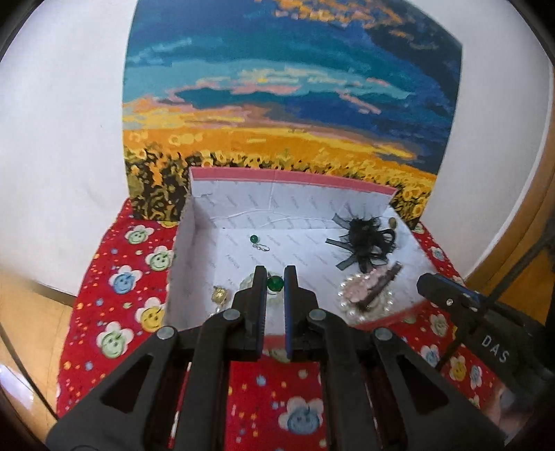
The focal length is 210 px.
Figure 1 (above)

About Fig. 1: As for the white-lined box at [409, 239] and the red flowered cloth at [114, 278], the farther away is the white-lined box.
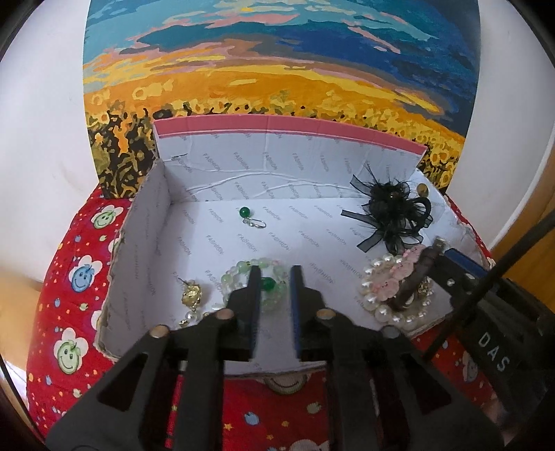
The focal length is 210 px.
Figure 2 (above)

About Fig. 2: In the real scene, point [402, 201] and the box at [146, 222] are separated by 22.2 cm, point to point.
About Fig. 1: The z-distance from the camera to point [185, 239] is 21.1 cm.
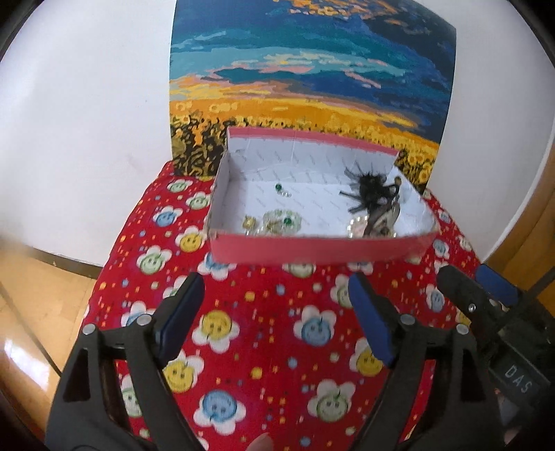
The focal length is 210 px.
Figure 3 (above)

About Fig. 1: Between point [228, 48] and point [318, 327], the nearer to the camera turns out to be point [318, 327].
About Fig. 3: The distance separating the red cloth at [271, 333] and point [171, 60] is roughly 36.7 cm.
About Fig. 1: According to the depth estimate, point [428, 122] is 23.7 cm from the camera.
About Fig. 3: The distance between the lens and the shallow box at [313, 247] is 19.7 cm.
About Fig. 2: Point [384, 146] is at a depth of 18.2 cm.
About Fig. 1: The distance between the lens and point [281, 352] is 16.2 cm.
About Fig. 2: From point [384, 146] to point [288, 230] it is 12.8 cm.
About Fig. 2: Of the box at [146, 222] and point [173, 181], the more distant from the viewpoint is point [173, 181].
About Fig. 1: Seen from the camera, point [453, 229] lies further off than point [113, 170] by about 20.3 cm.
